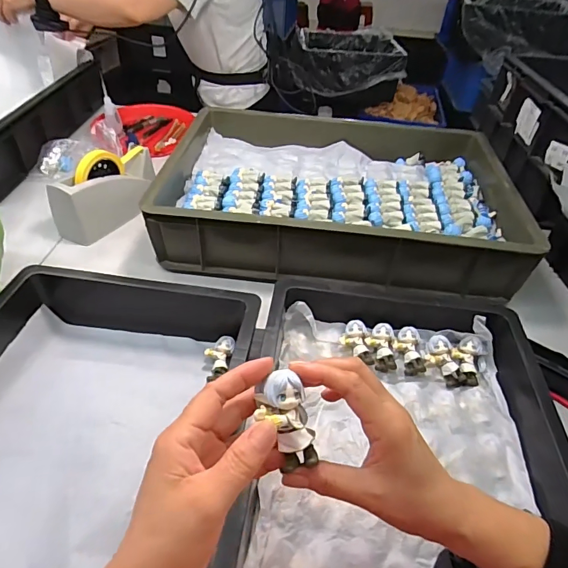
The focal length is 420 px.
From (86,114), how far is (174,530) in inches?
42.07

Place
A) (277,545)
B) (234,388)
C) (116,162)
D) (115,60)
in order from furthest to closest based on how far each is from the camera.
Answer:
(115,60) > (116,162) > (277,545) > (234,388)

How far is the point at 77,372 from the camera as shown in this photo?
50.3cm

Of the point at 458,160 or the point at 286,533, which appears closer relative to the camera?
the point at 286,533

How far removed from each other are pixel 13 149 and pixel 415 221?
72.7 centimetres

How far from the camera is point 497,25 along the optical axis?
1559mm

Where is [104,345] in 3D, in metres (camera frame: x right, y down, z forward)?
(-0.233, 0.080, 0.544)

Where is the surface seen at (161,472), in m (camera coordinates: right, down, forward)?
(-0.066, 0.102, 0.226)

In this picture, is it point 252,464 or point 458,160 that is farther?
point 458,160

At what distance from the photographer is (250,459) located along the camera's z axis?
23.2 cm

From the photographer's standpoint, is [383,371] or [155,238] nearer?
[383,371]

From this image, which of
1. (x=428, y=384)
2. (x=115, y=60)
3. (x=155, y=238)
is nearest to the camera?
(x=428, y=384)

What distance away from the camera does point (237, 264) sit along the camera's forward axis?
654mm

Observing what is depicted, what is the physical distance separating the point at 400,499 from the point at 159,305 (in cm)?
44.1

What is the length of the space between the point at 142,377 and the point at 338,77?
1.60m

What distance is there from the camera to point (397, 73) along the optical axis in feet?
5.57

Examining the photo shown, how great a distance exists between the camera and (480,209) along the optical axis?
69.6cm

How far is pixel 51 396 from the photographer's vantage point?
1.546 feet

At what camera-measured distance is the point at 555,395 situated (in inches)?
20.07

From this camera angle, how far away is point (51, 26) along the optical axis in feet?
2.69

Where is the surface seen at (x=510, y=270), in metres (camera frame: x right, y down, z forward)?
(0.323, -0.019, 0.596)

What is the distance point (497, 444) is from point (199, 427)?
35.1cm

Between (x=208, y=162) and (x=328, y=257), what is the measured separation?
0.32m
